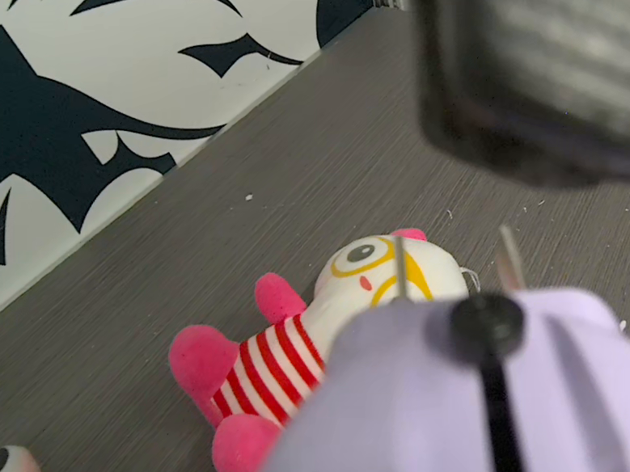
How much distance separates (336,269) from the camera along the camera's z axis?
39.5 centimetres

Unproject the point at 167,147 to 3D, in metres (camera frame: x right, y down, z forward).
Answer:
(-0.152, -0.096, 0.690)

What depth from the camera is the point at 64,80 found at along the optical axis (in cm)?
59.7

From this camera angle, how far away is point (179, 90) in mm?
681

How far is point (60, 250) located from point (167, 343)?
192 mm

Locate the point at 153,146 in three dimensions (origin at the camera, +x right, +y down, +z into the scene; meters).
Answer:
(-0.163, -0.095, 0.678)

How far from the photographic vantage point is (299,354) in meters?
0.38

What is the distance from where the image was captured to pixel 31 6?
562 millimetres

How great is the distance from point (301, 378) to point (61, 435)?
0.20 m

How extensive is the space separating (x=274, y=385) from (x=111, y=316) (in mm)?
224

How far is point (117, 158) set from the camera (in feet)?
2.14

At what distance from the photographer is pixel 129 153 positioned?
661 millimetres

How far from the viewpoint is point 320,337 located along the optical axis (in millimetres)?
374

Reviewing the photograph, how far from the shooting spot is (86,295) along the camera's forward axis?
57.1 centimetres

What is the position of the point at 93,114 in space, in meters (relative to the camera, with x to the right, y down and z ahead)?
(-0.203, -0.115, 0.624)

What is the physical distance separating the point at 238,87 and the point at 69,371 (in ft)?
1.20

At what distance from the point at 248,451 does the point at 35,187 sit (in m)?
0.37

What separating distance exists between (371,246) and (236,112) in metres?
0.40
